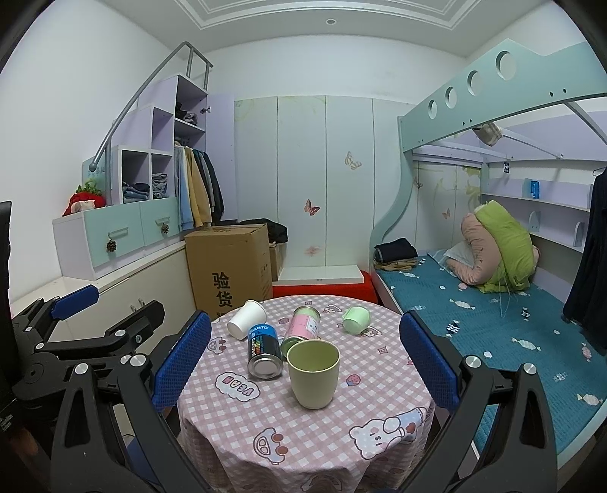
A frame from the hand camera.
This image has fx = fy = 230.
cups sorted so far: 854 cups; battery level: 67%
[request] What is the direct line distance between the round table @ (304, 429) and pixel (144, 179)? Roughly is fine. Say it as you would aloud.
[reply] One thousand three hundred fifty-nine millimetres
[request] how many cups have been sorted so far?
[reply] 854 cups have been sorted so far.
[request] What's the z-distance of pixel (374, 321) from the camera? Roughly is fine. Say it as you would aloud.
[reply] Five hundred seventy-eight millimetres
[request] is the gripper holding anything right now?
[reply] no, nothing
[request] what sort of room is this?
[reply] it looks like a bedroom with a bed, shelves and a small round table.
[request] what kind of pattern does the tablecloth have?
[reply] it has a pinkish and white checked pattern with cartoon drawings on it.
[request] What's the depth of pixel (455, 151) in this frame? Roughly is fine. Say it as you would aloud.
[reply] One thousand six hundred thirty-three millimetres
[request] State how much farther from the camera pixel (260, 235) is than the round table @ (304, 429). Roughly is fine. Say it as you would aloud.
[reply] One thousand ninety-seven millimetres
